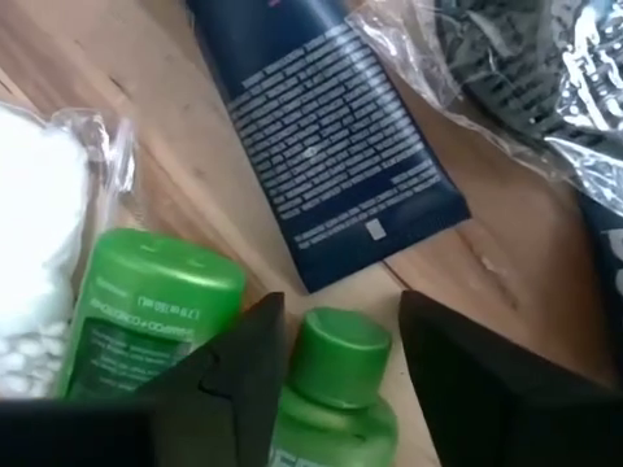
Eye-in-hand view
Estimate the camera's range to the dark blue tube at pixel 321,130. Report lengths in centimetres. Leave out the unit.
9.4
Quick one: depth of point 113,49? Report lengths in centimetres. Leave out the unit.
11.7
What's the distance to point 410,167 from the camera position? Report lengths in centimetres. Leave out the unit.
9.8
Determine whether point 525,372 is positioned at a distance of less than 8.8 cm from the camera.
yes
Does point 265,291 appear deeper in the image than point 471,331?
yes
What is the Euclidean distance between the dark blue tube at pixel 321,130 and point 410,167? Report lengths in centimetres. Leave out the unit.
2.3
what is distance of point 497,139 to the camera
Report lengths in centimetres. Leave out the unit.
9.7
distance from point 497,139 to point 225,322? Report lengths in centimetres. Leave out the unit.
7.7
